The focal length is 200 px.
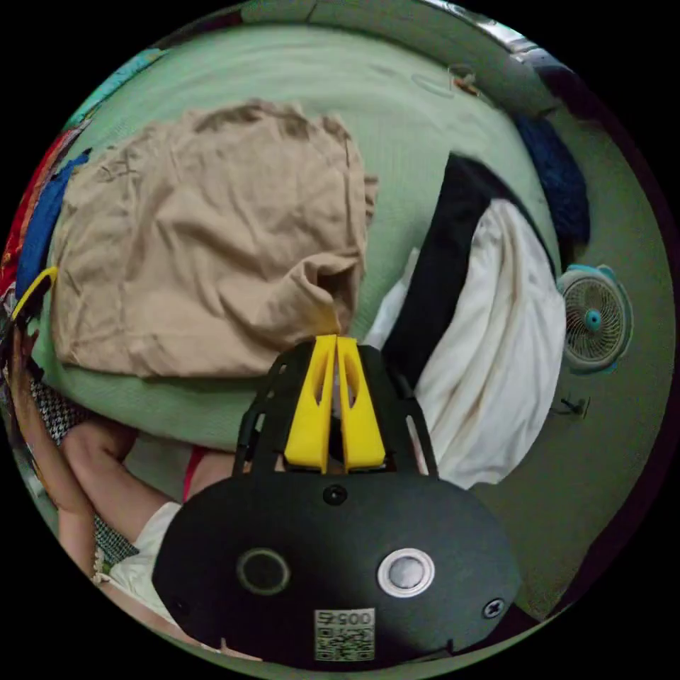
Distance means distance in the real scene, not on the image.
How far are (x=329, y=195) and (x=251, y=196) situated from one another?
77 millimetres

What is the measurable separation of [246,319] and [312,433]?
0.118m

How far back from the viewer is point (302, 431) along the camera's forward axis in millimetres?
66

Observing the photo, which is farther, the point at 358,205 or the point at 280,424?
the point at 358,205

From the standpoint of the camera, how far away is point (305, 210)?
15.9cm

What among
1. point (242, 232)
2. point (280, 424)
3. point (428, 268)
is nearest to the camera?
point (280, 424)

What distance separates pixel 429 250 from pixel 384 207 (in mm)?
100

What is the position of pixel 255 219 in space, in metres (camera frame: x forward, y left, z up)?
(0.158, 0.082, 0.119)

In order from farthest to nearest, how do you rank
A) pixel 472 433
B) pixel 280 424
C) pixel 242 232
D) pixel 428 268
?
1. pixel 242 232
2. pixel 428 268
3. pixel 472 433
4. pixel 280 424

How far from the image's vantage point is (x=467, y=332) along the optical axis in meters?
0.104

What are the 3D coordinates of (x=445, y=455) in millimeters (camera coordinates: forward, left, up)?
(98, -64, -68)

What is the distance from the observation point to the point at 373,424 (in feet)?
0.225

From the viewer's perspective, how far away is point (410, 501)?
1.63 inches

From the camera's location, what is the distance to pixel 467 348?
0.336 feet

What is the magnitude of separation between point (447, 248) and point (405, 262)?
76 millimetres

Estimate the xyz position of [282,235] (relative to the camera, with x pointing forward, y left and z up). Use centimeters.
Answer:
(16.6, 5.4, 10.1)

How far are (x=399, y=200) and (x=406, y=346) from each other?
0.617 ft

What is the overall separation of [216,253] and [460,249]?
213 millimetres

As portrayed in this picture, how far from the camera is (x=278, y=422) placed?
0.225 feet

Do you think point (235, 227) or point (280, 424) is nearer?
point (280, 424)

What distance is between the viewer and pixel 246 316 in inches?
5.90

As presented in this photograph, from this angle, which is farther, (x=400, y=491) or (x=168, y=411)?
(x=168, y=411)

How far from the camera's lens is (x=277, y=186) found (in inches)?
6.10
